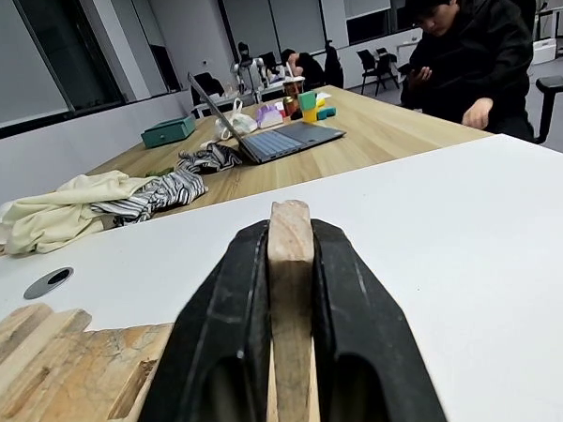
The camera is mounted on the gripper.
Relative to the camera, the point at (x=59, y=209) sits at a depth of 48.7cm.
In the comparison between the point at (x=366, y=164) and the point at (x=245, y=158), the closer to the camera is the point at (x=366, y=164).
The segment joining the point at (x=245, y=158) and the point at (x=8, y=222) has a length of 45.7cm.
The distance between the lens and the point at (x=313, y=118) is 90.4cm.
